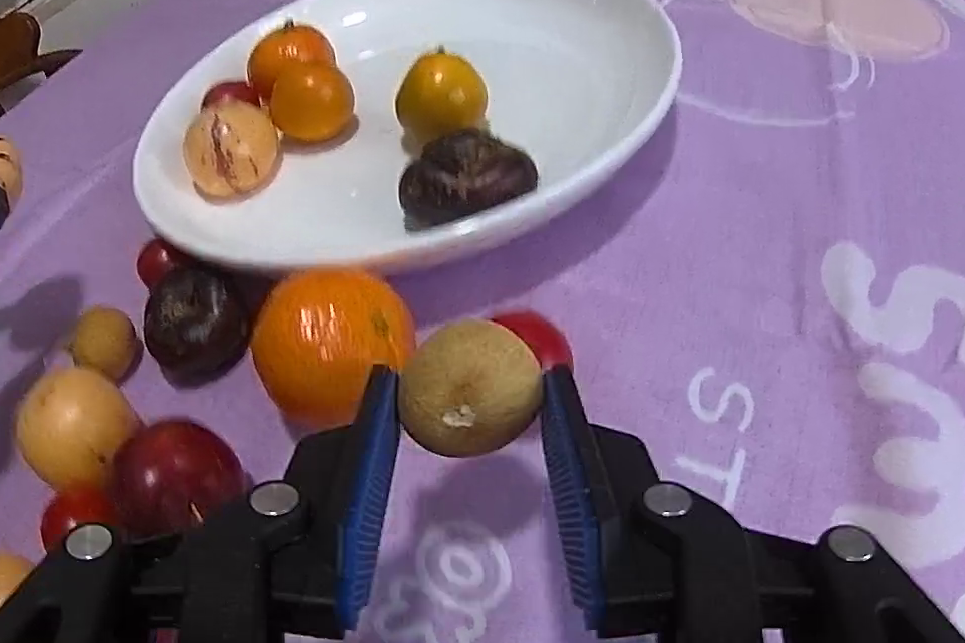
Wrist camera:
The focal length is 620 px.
Operator: Is it the small tan fruit at (229, 144) or the dark fruit at (463, 171) that's closer to the camera?
A: the dark fruit
B: the small tan fruit
Robot: A: the dark fruit
Operator: The small beige fruit at (474, 384) — how wide is it in reality?
A: 6.0 centimeters
B: 2.9 centimeters
C: 26.2 centimeters
D: 12.6 centimeters
Robot: B: 2.9 centimeters
Operator: Who's farther from the camera here, the white plate or the small beige fruit at (474, 384)?
A: the white plate
B: the small beige fruit
Robot: A: the white plate
